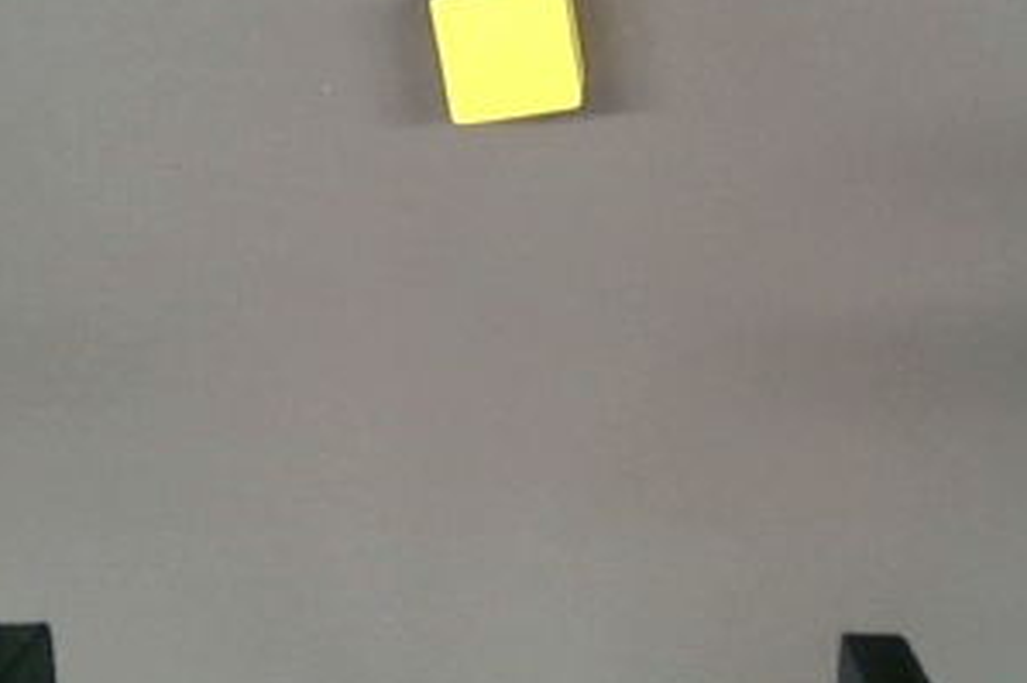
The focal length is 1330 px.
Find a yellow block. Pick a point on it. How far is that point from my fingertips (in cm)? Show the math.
Where the fingertips would meet: at (460, 667), depth ≈ 16.4 cm
Yellow block: at (506, 25), depth ≈ 49.1 cm
Ahead = object depth - fingertip depth = 49.1 - 16.4 = 32.7 cm
Right of the fingertips ≈ -0.4 cm
Down from the fingertips ≈ -11.8 cm
Straight-line distance = √(ahead² + right² + down²) = √(32.7² + (-0.4)² + (-11.8)²) = 34.8 cm
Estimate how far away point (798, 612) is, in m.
0.607
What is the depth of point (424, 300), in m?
0.574
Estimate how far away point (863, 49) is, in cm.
53.6
